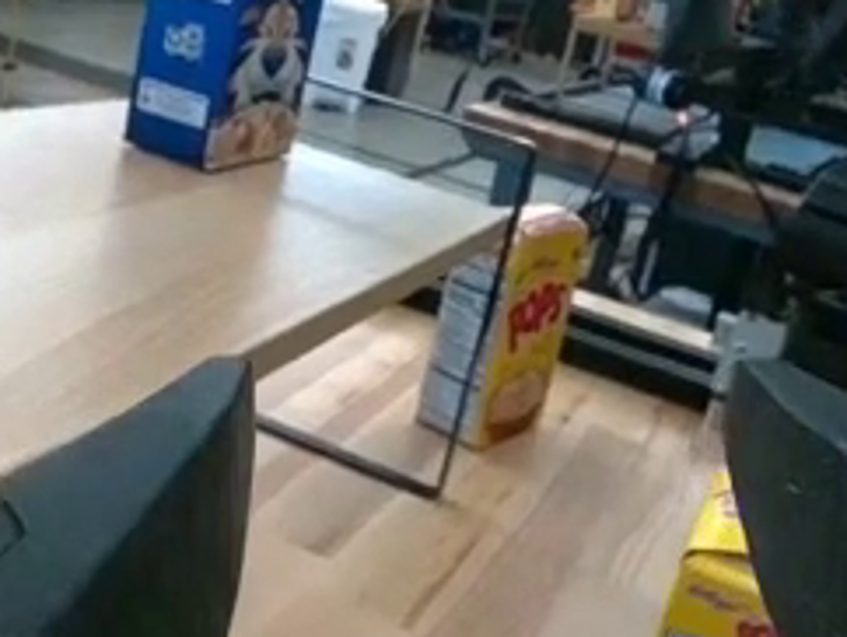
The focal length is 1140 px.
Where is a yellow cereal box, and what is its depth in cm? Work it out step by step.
Location: (491, 411)
Edge pixels: (472, 442), (529, 207)
Size in the image = √((529 − 472)² + (442 − 207)²) = 242 px
Real size ≈ 13.1 cm
Distance from the camera = focal length × real size ÷ size in the image = 1140 × 13.1 ÷ 242 = 61.7 cm
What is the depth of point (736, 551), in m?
0.296
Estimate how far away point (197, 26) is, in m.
0.444
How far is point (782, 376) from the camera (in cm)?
10.0
